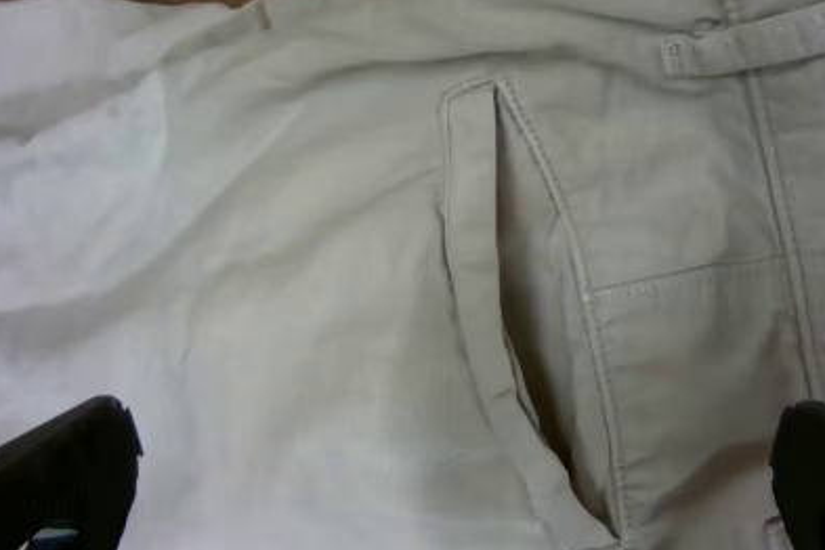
Question: Which way is the fabric at pixel column 378, row 150 from the fingertips, left or right, and how far? Tell me briefly.
Answer: 2.9 centimeters to the left, roughly.

Question: Quick check: fingertips to the fabric at pixel column 378, row 150, along the approach axis, how far? Tell me briefly.
Answer: That'd be 16.6 centimeters.

